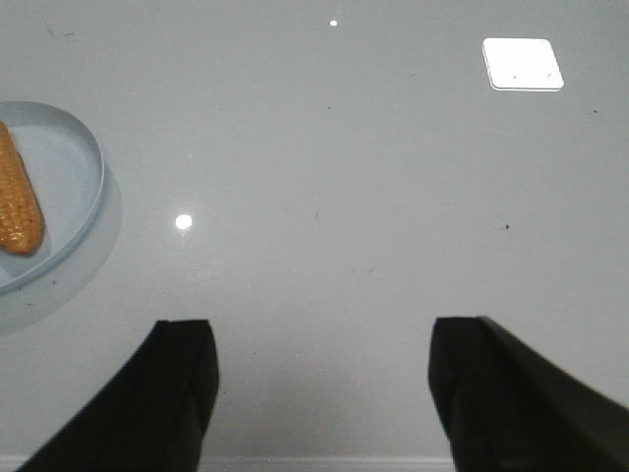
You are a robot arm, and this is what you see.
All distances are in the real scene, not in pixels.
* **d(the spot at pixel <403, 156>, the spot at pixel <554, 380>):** 34.7 centimeters.
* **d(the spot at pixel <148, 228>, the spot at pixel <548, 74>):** 39.8 centimeters.
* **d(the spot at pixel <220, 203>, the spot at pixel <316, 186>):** 7.9 centimeters.
